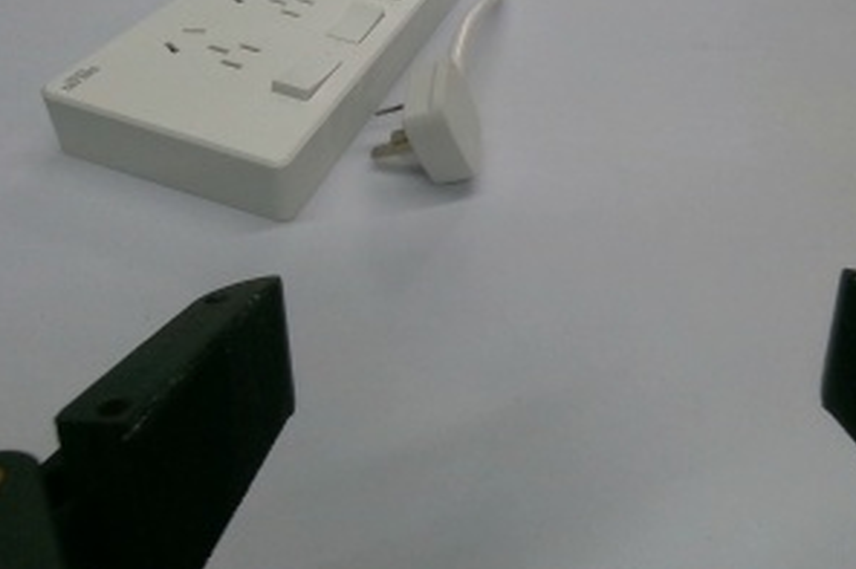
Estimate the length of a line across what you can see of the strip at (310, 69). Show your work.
Actual size ≈ 13.5 cm
Opposite edges: (67, 69), (464, 69)
Apparent size = 464 - 67 = 397 px
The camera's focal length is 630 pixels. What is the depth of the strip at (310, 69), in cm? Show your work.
Depth = focal length · actual size / apparent size = 630 · 13.5 / 397 = 21.4 cm
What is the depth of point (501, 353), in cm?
19.0
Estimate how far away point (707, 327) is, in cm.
21.0
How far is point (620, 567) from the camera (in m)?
0.153
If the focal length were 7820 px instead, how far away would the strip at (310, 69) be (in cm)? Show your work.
Depth = focal length · actual size / apparent size = 7820 · 13.5 / 397 = 265.9 cm
